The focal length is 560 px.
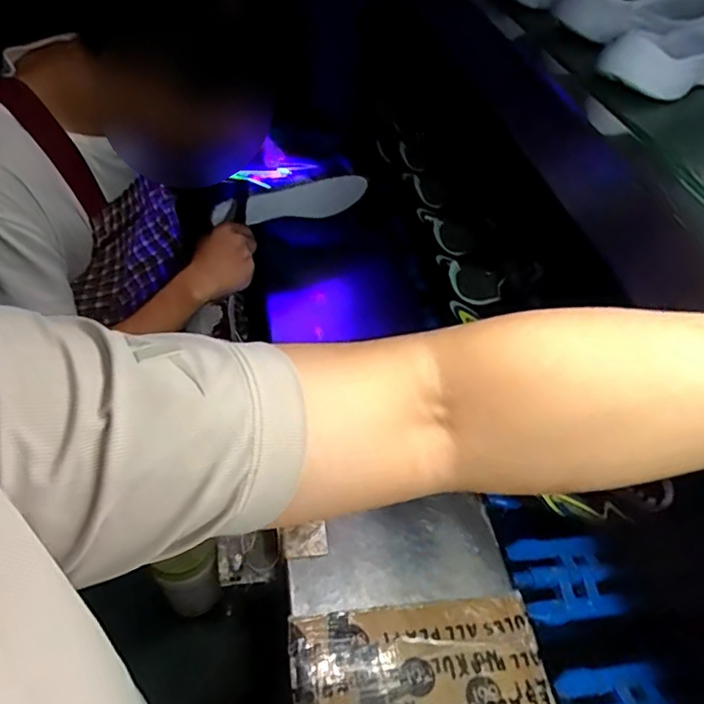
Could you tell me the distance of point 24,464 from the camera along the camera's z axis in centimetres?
17.6

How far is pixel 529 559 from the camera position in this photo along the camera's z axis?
0.660 meters

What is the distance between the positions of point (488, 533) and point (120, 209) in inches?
24.52

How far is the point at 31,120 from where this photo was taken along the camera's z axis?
0.623 metres

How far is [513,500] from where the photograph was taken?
2.301 feet

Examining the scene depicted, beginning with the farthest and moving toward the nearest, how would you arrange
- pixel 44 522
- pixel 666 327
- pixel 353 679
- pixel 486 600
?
pixel 486 600, pixel 353 679, pixel 666 327, pixel 44 522

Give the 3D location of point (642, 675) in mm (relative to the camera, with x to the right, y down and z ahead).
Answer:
(303, 337, 582)

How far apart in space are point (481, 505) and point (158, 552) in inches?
19.72

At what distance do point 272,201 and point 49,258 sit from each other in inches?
12.55

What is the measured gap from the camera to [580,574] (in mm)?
651

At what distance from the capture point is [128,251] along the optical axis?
79.3 centimetres

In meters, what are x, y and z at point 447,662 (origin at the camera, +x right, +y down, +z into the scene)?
(0.092, 0.297, 0.535)

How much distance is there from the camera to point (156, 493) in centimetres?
19.9

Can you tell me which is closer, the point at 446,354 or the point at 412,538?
the point at 446,354

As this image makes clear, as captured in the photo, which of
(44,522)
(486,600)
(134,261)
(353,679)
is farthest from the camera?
(134,261)

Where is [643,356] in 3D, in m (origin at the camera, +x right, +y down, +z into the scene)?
(0.128, 0.002, 0.246)

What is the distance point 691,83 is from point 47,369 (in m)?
0.684

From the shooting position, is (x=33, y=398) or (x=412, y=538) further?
(x=412, y=538)

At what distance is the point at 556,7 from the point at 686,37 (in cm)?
17.4

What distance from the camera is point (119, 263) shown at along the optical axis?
2.635 ft

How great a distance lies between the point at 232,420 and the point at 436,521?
480mm

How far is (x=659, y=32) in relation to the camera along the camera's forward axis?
697mm

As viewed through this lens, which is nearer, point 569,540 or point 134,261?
point 569,540
